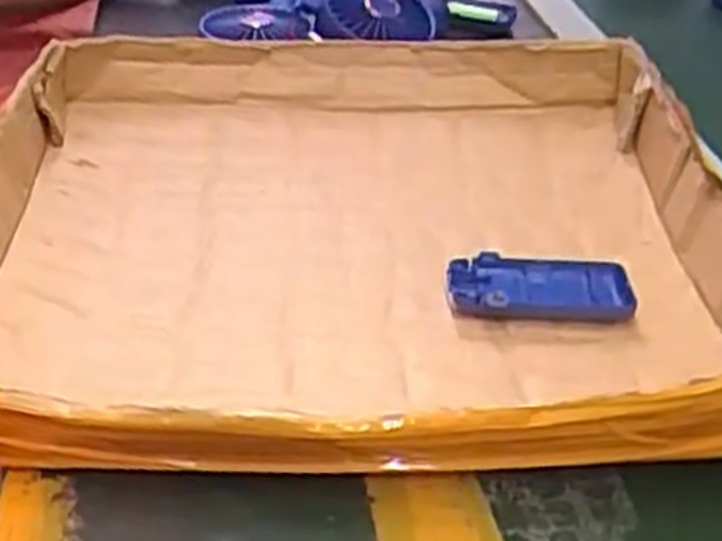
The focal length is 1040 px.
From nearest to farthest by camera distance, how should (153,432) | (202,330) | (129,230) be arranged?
1. (153,432)
2. (202,330)
3. (129,230)

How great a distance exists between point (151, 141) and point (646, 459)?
376 millimetres

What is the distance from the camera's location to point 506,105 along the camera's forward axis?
2.317 ft

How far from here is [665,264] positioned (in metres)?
0.596

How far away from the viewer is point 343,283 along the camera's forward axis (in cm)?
56.6

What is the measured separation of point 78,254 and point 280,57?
212 millimetres

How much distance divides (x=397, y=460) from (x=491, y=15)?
56.1cm

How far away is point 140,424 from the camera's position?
0.408 metres

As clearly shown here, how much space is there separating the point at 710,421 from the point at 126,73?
0.434 m

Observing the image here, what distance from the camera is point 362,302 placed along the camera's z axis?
55.5cm

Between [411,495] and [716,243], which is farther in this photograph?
[716,243]

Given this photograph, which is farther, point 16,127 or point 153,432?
point 16,127

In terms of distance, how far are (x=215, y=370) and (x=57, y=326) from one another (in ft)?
0.288

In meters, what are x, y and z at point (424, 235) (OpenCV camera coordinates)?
(0.036, -0.020, 0.595)

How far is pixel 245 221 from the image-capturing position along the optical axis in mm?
607

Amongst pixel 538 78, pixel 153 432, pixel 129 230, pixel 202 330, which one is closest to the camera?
pixel 153 432

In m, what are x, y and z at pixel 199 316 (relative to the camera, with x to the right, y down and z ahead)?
(-0.084, 0.024, 0.536)

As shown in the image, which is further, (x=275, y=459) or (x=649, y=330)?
(x=649, y=330)

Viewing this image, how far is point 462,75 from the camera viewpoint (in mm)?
706

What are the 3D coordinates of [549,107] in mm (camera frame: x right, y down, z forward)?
(127, -111, 708)

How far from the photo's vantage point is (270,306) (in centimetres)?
54.6

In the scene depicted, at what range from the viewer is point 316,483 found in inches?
17.62

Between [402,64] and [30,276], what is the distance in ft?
0.960
